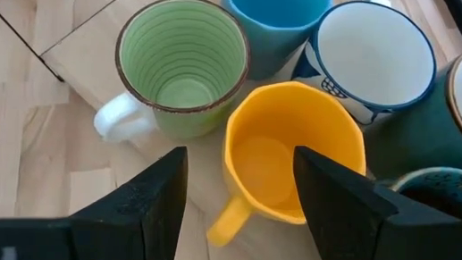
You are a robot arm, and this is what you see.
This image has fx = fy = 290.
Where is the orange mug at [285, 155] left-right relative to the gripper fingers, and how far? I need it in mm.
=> For the orange mug at [285, 155]: 51 mm to the right.
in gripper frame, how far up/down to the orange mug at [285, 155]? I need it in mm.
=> The up/down move of the end effector in its own frame that lines it up with the orange mug at [285, 155] is 76 mm down.
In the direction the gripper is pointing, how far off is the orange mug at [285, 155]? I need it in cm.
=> 13.5 cm or so.
